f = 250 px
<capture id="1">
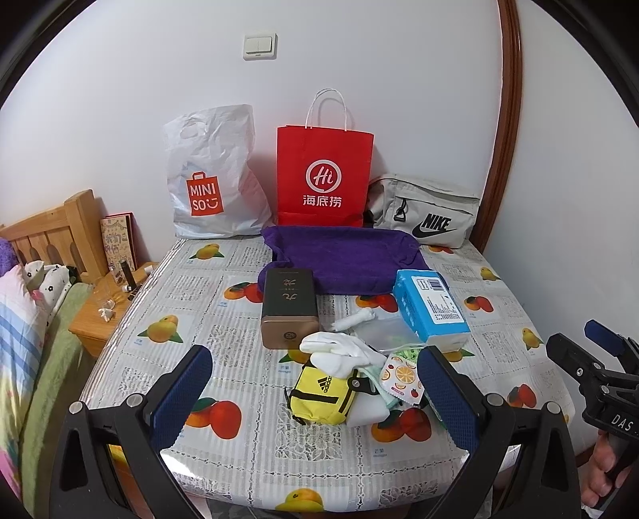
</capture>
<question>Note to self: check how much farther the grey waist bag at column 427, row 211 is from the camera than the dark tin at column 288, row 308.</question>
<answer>25.8 cm</answer>
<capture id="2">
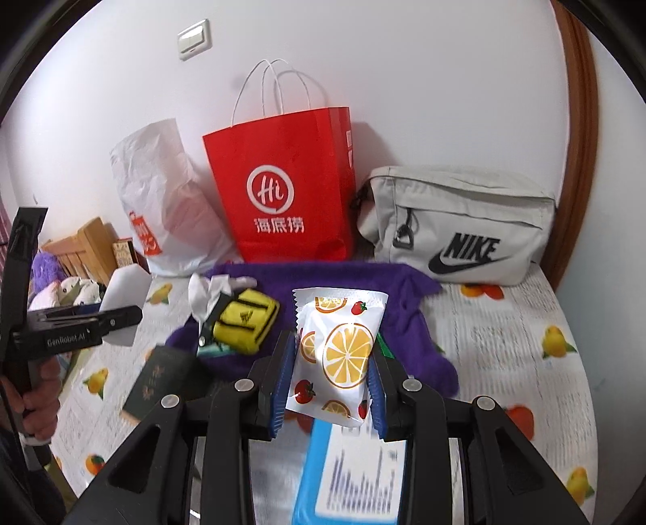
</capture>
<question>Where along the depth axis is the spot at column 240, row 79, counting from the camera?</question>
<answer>36.2 cm</answer>
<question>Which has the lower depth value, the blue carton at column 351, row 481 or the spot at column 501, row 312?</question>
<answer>the blue carton at column 351, row 481</answer>
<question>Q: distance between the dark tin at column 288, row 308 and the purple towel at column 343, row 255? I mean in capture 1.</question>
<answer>26.7 cm</answer>
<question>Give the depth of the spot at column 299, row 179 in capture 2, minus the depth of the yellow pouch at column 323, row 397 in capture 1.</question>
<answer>9.0 cm</answer>
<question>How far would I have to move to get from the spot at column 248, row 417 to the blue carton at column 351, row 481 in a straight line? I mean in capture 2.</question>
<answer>15.1 cm</answer>
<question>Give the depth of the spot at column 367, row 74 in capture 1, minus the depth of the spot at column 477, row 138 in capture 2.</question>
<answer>14.0 cm</answer>
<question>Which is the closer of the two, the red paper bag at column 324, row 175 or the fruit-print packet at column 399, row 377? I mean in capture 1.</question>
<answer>the fruit-print packet</answer>
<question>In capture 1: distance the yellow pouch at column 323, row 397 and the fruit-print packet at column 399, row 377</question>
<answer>9.8 cm</answer>
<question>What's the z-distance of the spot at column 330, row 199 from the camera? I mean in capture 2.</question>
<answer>36.9 cm</answer>
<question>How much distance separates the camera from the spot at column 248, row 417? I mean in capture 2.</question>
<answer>6.3 cm</answer>
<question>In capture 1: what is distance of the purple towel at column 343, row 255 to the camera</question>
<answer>56.8 cm</answer>
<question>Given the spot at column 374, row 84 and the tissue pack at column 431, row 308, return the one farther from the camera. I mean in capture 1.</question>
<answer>the spot at column 374, row 84</answer>
